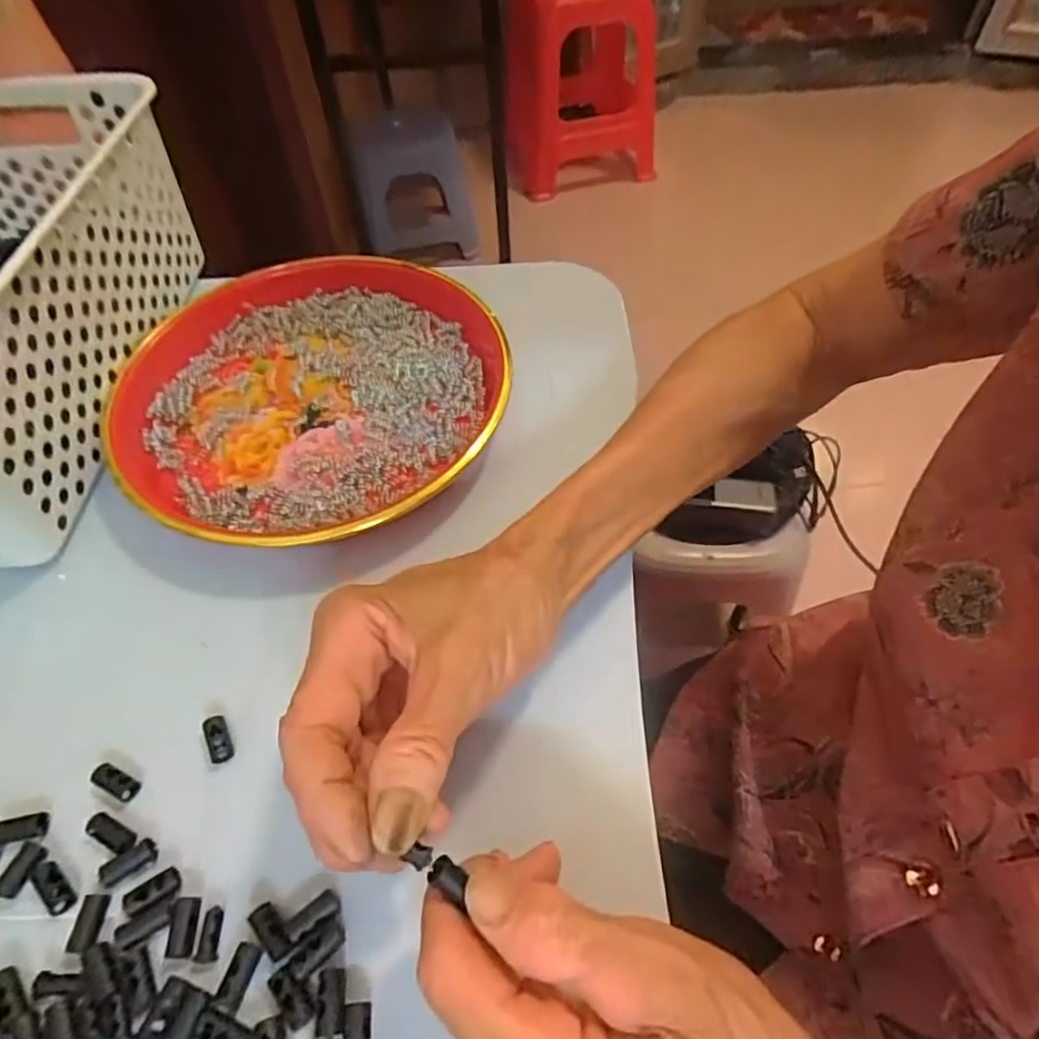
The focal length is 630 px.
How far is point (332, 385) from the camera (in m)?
0.35
